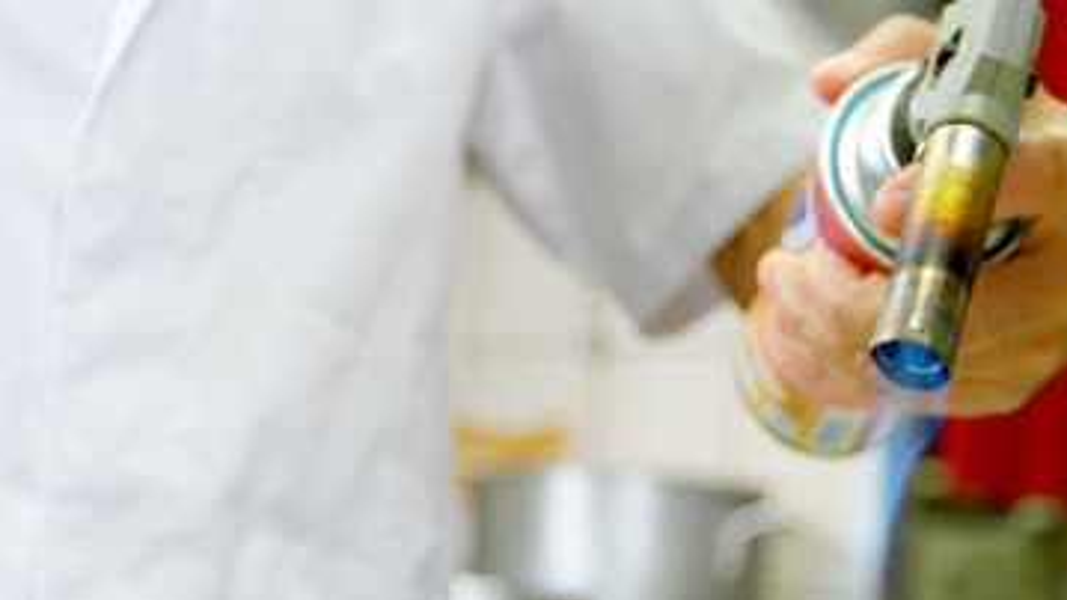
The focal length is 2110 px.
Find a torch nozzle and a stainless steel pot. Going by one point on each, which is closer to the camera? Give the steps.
Torch nozzle: at (937, 256), depth ≈ 55.6 cm
Stainless steel pot: at (631, 559), depth ≈ 189.2 cm
Comparison: 55.6 < 189.2
Closer to the camera: torch nozzle
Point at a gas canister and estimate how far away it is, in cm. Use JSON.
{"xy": [857, 239], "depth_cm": 67.7}
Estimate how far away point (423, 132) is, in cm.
85.3
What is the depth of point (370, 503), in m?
0.832
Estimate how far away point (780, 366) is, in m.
0.743
